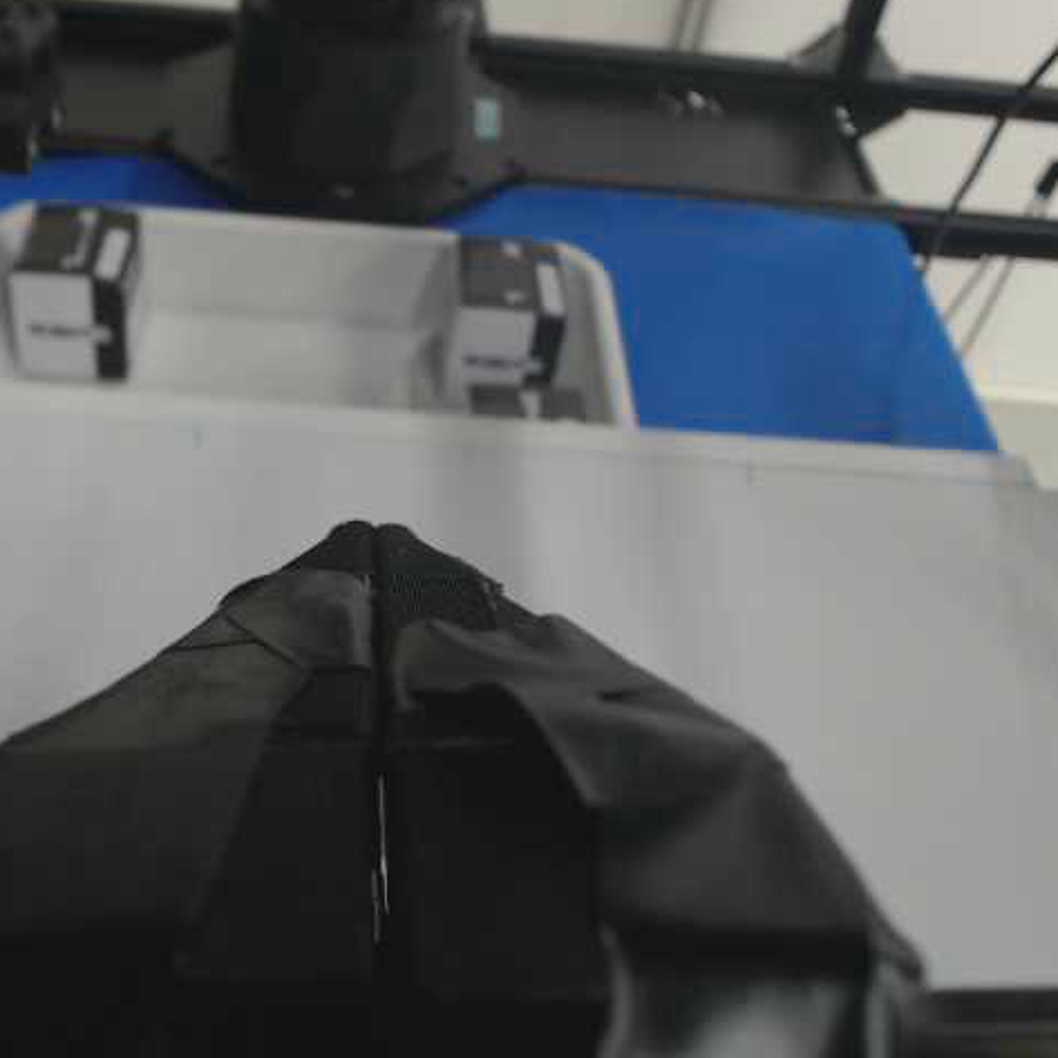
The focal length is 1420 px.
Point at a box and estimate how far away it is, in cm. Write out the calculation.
Pixel: (74, 285)
Edges: (9, 289), (139, 295)
Size in the image = √((139 − 9)² + (295 − 289)²) = 130 px
Physical size ≈ 5.3 cm
Depth = focal length × physical size / size in the image = 1420 × 5.3 / 130 = 57.9 cm
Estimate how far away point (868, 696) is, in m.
0.442
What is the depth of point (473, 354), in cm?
61.5
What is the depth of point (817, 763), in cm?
42.2
